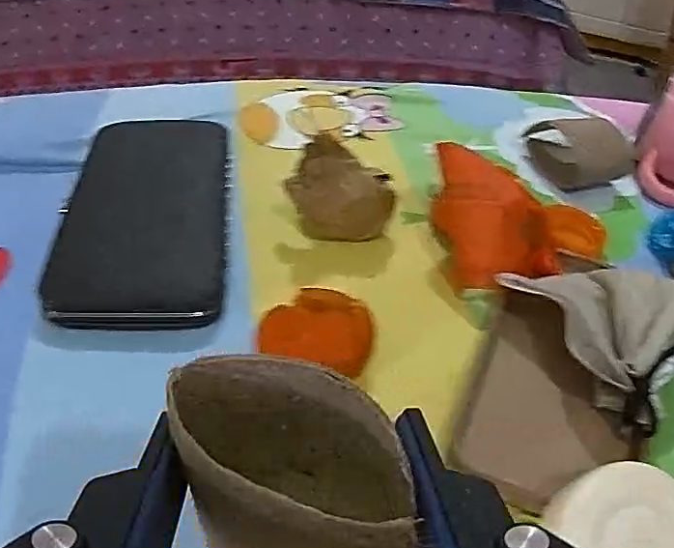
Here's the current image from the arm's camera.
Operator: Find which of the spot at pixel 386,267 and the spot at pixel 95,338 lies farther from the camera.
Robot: the spot at pixel 386,267
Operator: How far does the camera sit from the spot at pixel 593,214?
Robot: 0.338 meters
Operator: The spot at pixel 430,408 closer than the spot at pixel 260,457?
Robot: no
